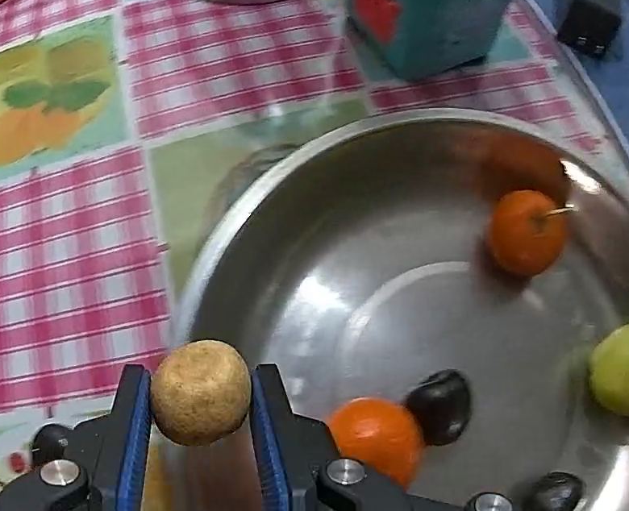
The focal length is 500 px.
The real-world distance between the surface at <186, 310> and the surface at <444, 61> is approximately 0.19 meters.
The real-world distance between the surface at <27, 458> and the surface at <161, 413> is approximately 0.12 meters.
The real-world distance between the surface at <380, 172> and the surface at <150, 280> is approximately 0.11 meters.
The camera is separated from the surface at <161, 413> by 0.11 meters.
Seen from the camera, of the surface at <444, 61> and the surface at <27, 458> the further one is the surface at <444, 61>.
Looking through the camera, the surface at <186, 310> is about 0.18 meters away.
The surface at <150, 280> sits 0.21 meters from the camera.
The distance between the lens and the surface at <380, 172> is 0.22 meters.
